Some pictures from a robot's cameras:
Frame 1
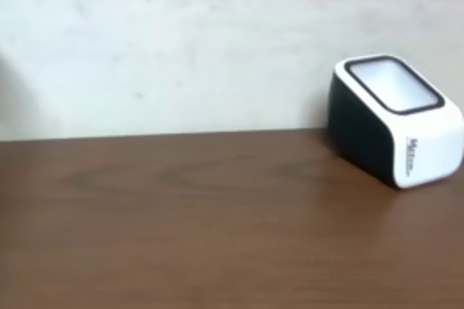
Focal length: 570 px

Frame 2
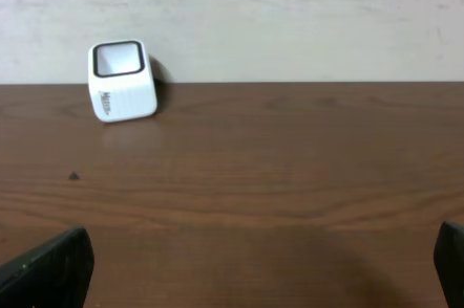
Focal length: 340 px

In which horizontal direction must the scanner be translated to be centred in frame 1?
left
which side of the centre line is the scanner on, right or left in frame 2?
left
